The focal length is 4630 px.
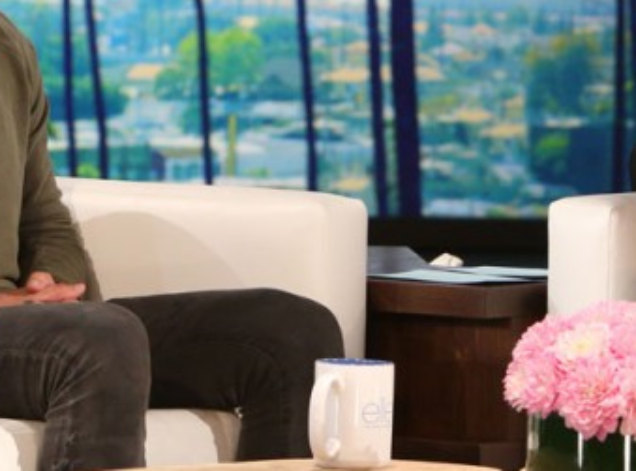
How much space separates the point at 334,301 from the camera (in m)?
6.76

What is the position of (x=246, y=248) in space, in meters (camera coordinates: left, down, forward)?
(0.10, 0.02, 6.80)

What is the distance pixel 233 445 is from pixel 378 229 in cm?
849

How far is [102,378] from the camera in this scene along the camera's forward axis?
213 inches

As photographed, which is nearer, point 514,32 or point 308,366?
point 308,366

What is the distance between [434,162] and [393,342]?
7702 mm

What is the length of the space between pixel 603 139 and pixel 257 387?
8.65m

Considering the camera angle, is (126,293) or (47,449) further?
(126,293)

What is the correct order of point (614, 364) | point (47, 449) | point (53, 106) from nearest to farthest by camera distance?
point (614, 364) → point (47, 449) → point (53, 106)

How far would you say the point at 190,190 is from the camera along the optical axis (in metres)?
6.96

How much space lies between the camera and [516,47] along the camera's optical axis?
14584 millimetres

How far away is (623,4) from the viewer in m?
14.6

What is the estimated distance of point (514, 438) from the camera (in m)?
6.86

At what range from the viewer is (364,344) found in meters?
7.02

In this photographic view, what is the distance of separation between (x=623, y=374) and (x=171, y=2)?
32.9 feet

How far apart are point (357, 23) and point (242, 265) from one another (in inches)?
304

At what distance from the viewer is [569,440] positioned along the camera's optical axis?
4.51 metres

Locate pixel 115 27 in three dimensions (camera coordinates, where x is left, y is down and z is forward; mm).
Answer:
(631, -649, 14448)

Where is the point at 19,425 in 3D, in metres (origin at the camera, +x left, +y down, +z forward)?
(0.35, 0.22, 5.44)

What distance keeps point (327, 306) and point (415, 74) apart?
26.2 ft

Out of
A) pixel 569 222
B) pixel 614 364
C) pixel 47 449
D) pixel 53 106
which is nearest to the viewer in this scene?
pixel 614 364

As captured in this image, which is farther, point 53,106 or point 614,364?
point 53,106

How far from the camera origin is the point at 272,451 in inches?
238
